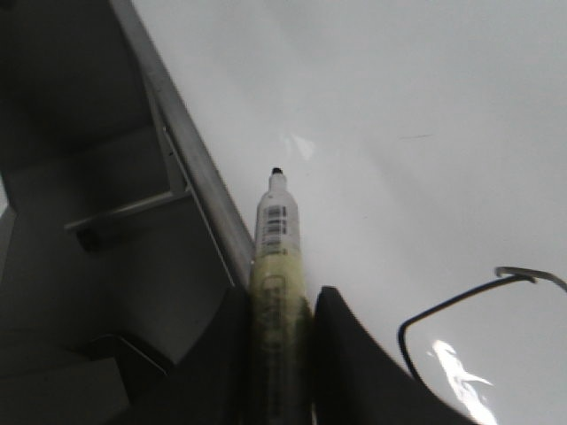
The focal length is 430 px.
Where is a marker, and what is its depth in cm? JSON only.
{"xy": [278, 391], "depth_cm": 8.1}
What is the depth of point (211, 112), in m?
0.320
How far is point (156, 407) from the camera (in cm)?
6.4
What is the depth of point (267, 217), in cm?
13.0
